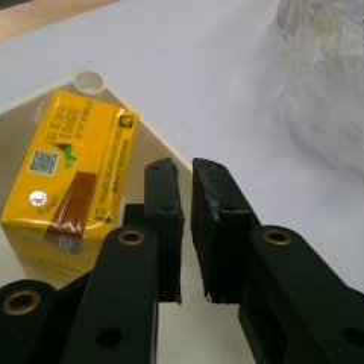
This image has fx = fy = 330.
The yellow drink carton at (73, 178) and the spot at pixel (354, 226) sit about 10.0 inches from each other.
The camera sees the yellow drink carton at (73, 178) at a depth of 4.7 inches.
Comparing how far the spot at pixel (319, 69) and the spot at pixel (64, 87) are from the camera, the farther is the spot at pixel (319, 69).
